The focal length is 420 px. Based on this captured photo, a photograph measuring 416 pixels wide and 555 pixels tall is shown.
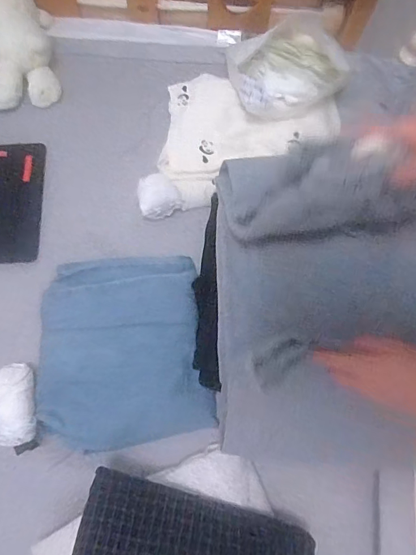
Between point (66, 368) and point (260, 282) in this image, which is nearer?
point (260, 282)

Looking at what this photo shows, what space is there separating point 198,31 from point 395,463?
885mm

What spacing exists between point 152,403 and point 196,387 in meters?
0.070

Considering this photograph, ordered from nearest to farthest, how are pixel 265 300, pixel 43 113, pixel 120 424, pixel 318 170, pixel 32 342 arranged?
pixel 318 170 → pixel 265 300 → pixel 120 424 → pixel 32 342 → pixel 43 113

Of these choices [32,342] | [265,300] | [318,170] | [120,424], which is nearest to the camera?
[318,170]

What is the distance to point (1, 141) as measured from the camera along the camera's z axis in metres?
0.786

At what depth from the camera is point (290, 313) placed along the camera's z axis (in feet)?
1.793

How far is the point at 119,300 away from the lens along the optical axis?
0.690 meters

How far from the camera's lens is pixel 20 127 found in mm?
793

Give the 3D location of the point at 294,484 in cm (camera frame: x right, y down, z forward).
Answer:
(12.5, 29.9, 66.1)

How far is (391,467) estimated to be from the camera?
60.8cm

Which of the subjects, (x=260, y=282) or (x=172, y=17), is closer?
(x=260, y=282)

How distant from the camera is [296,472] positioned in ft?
2.113

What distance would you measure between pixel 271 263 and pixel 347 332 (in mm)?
127

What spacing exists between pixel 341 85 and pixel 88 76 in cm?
52.1

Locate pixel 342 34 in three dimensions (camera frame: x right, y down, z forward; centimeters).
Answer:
(30.2, -54.7, 89.4)

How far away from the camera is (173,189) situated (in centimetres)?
74.0

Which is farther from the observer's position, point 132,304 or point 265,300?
point 132,304

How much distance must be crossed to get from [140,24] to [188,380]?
2.475 feet

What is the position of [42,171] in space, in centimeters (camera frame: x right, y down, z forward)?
(-32.1, -20.5, 77.5)

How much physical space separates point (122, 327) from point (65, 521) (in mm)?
279

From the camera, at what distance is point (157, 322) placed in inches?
27.02

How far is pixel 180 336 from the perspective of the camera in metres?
0.684
